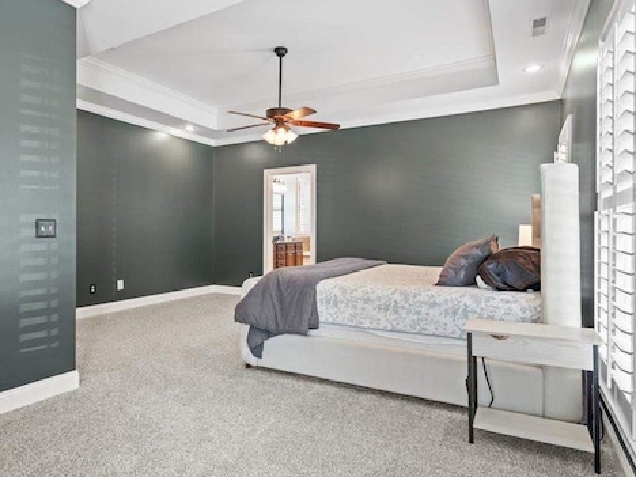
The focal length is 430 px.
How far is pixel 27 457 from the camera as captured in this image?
1.96 m

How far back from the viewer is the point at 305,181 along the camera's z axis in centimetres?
1028

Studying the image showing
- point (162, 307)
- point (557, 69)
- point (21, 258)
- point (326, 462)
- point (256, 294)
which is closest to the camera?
point (326, 462)

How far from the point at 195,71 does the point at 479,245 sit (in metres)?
3.60

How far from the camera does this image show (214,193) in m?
7.18

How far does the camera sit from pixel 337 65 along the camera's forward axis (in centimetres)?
467

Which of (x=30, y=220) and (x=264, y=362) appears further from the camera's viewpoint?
(x=264, y=362)

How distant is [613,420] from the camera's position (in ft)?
6.71

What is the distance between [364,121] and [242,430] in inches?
183

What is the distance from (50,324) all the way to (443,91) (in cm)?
443

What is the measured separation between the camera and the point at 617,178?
184 cm

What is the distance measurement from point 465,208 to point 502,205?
0.41 meters

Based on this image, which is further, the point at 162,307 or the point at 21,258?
the point at 162,307

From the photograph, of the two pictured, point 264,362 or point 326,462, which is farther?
point 264,362

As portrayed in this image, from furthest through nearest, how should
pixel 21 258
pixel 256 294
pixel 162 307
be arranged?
pixel 162 307 → pixel 256 294 → pixel 21 258

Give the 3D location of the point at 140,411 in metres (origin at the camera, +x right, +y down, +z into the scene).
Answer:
(-1.04, 1.01, 2.48)

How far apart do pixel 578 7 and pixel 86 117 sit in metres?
5.02

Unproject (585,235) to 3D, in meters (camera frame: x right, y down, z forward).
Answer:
(1.70, -0.02, 2.82)

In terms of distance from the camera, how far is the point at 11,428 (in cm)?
225

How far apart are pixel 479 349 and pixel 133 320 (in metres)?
4.05

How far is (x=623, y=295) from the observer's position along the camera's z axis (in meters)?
1.75

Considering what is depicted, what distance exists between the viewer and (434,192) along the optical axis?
557 centimetres

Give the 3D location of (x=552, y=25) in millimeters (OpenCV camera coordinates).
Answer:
(1742, -1593, 3264)
